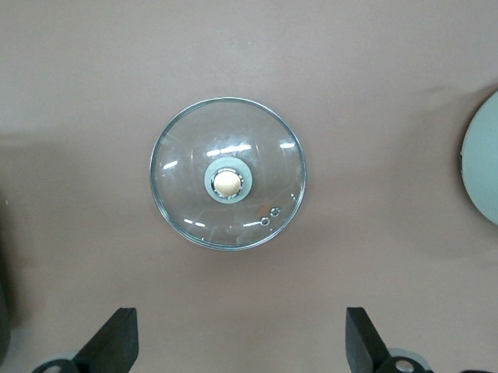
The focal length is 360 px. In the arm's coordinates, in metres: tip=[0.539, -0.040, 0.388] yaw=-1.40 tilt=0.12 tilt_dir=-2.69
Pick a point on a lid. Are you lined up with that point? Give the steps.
Lid: at (228, 174)
Going straight down, the gripper lands at: (249, 174)
Gap right in the picture ≈ -0.029 m
Gap up in the picture ≈ 0.005 m
Picture right, in the arm's axes = (cos(yaw), sin(yaw)) = (cos(-1.40), sin(-1.40)) = (0.170, -0.985)
Picture up, in the arm's axes = (-sin(yaw), cos(yaw)) = (0.985, 0.170)
Move = gap right * picture right + gap up * picture up = -0.029 * (0.170, -0.985) + 0.005 * (0.985, 0.170) = (0.000, 0.029) m
Target = tip + move = (0.539, -0.040) + (0.000, 0.029) = (0.539, -0.011) m
Length of the move = sqrt(0.000^2 + 0.029^2) = 0.029 m
Lined up (within 0.02 m)? 0.029 >= 0.02, so no
